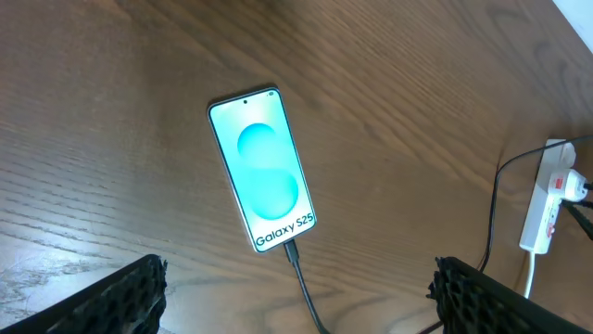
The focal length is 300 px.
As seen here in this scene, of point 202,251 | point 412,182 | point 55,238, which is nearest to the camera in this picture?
point 55,238

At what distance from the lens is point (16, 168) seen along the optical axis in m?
0.20

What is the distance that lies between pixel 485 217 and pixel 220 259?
0.42 metres

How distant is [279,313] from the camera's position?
1.024 ft

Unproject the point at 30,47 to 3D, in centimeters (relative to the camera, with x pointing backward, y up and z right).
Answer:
(-19.9, 8.0, -17.9)

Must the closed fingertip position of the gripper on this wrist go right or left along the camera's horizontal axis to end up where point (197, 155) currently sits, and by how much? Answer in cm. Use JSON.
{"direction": "left", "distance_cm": 8.6}

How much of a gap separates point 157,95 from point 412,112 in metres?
0.29

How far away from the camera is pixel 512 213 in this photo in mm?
515

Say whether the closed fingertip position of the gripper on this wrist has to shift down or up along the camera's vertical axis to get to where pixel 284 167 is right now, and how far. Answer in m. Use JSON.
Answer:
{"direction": "up", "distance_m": 0.034}

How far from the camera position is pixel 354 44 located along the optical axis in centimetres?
32.3

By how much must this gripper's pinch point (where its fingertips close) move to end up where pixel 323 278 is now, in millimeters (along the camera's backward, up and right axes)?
(-240, -90, 28)

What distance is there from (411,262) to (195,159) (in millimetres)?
312

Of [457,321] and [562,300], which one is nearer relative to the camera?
[457,321]

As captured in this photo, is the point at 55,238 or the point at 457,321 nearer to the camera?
the point at 457,321

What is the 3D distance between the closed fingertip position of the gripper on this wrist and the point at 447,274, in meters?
0.04

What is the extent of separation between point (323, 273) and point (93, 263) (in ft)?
0.71

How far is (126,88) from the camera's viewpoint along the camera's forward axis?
227 mm

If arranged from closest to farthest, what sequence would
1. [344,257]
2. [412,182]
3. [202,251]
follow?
[202,251], [344,257], [412,182]

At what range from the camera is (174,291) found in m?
0.26

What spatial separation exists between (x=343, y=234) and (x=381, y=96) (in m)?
0.16

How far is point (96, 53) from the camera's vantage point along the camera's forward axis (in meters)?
0.22

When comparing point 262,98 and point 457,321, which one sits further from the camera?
point 262,98

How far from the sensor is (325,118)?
0.32 m

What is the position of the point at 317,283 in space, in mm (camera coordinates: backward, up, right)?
(-331, -128, 20)

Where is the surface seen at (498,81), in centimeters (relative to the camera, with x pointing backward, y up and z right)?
(-45.7, 13.2, 30.6)

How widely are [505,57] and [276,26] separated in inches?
15.18

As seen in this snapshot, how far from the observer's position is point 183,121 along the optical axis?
0.25 meters
